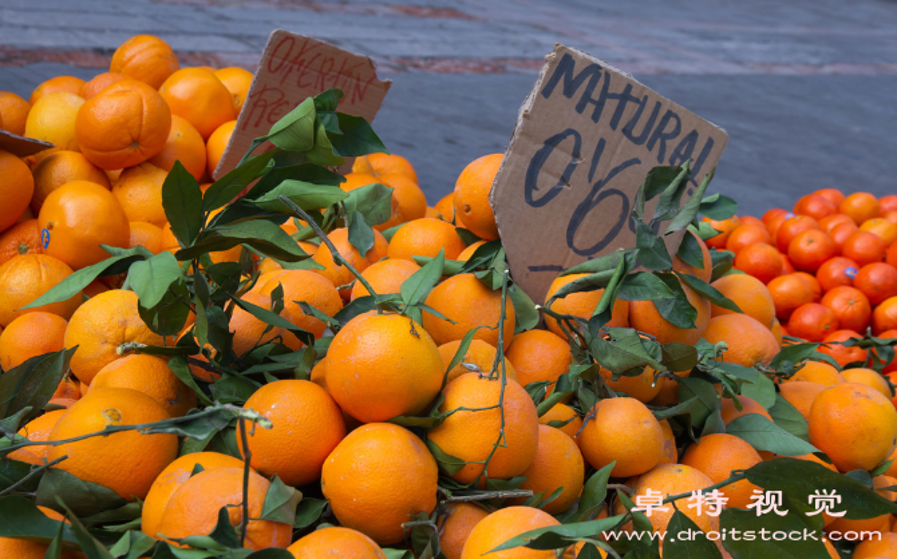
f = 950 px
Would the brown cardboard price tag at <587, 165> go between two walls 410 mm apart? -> Yes.
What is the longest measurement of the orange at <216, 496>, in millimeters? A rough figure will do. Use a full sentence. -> The estimated length of the orange at <216, 496> is 76 mm.
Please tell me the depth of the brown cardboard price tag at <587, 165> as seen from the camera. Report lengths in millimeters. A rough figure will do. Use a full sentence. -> The distance between the lens and the brown cardboard price tag at <587, 165> is 870 mm.
